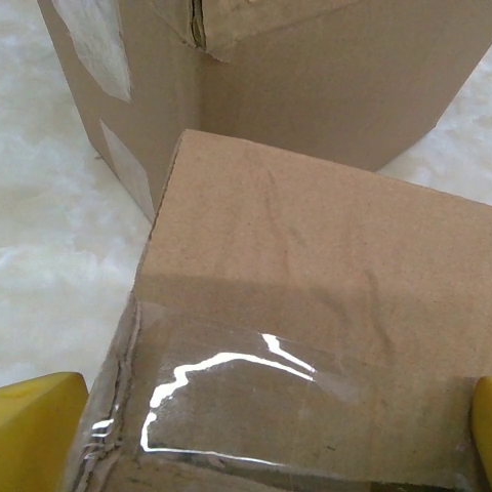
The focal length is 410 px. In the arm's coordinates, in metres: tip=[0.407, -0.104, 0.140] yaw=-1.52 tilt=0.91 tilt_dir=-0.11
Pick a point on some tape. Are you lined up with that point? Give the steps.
Tape: at (92, 21)
Going straight down, the gripper lands at: (279, 396)
Offset right in the picture ~ -0.065 m
Offset up in the picture ~ 0.117 m
Picture right, in the arm's axes = (cos(yaw), sin(yaw)) = (cos(-1.52), sin(-1.52)) = (0.051, -0.999)
Picture up, in the arm's axes = (-sin(yaw), cos(yaw)) = (0.999, 0.051)
Move = offset right * picture right + offset up * picture up = -0.065 * (0.051, -0.999) + 0.117 * (0.999, 0.051) = (0.114, 0.071) m
New position = tip + move = (0.407, -0.104) + (0.114, 0.071) = (0.521, -0.033) m
Distance to move = sqrt(0.114**2 + 0.071**2) = 0.134 m
Lined up (within 0.02 m)? 0.134 >= 0.02, so no
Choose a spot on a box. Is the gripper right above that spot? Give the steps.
Box: at (340, 81)
Going straight down, the gripper lands at: (279, 396)
Offset right in the picture ~ 0.024 m
Offset up in the picture ~ 0.111 m
Picture right, in the arm's axes = (cos(yaw), sin(yaw)) = (cos(-1.52), sin(-1.52)) = (0.051, -0.999)
Picture up, in the arm's axes = (-sin(yaw), cos(yaw)) = (0.999, 0.051)
Move = offset right * picture right + offset up * picture up = 0.024 * (0.051, -0.999) + 0.111 * (0.999, 0.051) = (0.112, -0.018) m
New position = tip + move = (0.407, -0.104) + (0.112, -0.018) = (0.519, -0.122) m
Distance to move = sqrt(0.112**2 + (-0.018)**2) = 0.113 m
Lined up (within 0.02 m)? 0.113 >= 0.02, so no
